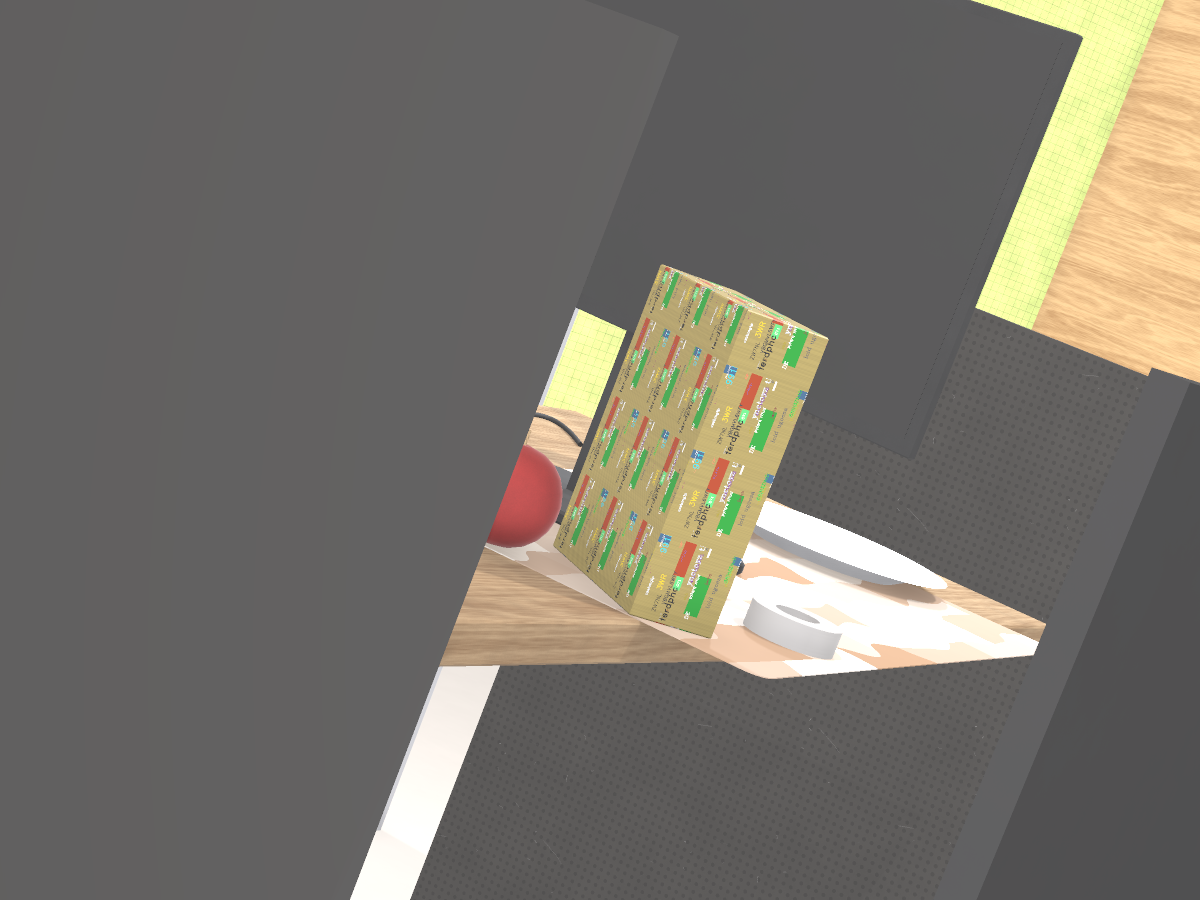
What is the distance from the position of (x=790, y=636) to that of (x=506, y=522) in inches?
8.41

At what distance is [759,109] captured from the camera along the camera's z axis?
1.961m

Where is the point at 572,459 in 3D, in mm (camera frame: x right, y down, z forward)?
(-24, 8, 2294)

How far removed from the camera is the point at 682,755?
8.683 feet

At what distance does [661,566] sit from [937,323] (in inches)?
11.85

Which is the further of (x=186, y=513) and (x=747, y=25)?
(x=747, y=25)

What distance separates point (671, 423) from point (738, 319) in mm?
88

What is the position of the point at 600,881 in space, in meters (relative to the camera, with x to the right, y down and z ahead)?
(0.001, 0.434, 2.680)

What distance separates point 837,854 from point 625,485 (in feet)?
3.021

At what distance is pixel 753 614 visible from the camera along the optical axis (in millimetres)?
1796

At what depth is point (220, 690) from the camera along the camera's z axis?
150.2 centimetres

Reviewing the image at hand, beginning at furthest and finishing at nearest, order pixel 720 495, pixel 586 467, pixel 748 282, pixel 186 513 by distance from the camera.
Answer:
pixel 748 282
pixel 586 467
pixel 720 495
pixel 186 513

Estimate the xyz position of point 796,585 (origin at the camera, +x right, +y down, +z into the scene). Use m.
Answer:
(0.152, 0.105, 2.067)

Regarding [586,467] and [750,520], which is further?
[586,467]

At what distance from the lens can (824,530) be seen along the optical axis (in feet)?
7.778

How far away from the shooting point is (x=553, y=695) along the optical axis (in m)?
2.718

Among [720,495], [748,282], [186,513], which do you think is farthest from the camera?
[748,282]

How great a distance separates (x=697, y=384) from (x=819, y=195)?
28.5cm

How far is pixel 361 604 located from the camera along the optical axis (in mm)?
1462

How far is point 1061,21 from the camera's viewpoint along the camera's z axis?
20.591 ft

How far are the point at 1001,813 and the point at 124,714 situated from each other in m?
0.529

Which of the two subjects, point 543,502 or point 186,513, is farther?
point 543,502

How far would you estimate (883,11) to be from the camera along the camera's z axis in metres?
1.906
